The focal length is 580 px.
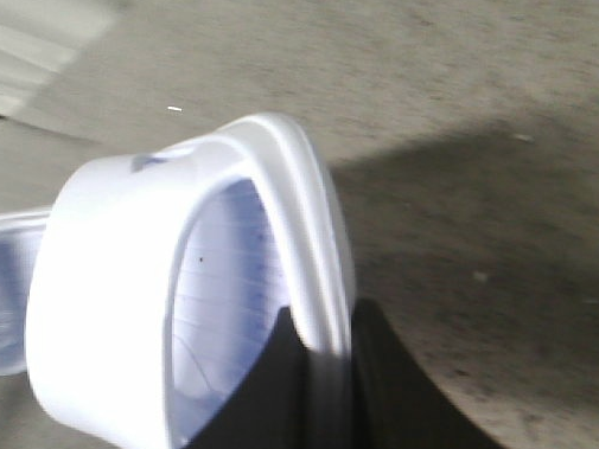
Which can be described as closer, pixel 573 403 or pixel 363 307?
pixel 363 307

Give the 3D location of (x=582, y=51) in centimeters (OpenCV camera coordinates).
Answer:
(11.6, -7.1, 23.0)

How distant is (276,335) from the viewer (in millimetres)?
101

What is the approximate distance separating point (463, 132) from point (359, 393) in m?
0.208

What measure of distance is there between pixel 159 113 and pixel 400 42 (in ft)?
0.921

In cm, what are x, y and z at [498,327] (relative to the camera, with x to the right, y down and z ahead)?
(7.9, 4.1, 23.0)

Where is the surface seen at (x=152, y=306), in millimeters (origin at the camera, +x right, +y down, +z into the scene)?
(-32, 18, 129)

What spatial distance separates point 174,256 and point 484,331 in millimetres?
152

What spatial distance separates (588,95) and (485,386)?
4.81 inches

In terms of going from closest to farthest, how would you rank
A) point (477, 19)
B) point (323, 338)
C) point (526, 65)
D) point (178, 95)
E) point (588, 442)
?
point (323, 338)
point (588, 442)
point (526, 65)
point (477, 19)
point (178, 95)

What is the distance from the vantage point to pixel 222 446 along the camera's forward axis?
7.1 centimetres

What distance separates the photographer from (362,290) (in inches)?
11.35

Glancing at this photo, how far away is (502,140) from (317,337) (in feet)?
0.599

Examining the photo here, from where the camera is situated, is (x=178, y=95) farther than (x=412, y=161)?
Yes

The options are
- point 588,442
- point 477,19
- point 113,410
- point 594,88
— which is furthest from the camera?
point 477,19

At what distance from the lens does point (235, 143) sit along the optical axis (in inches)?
5.16

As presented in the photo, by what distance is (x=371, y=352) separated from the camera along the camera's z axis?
0.092 m

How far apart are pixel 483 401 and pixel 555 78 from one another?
0.135 meters

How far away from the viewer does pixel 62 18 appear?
27.03 inches

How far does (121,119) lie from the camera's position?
0.593 meters

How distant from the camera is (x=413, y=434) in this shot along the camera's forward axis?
0.071 m

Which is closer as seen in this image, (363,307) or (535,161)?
(363,307)

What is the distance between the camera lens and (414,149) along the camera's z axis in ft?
0.941
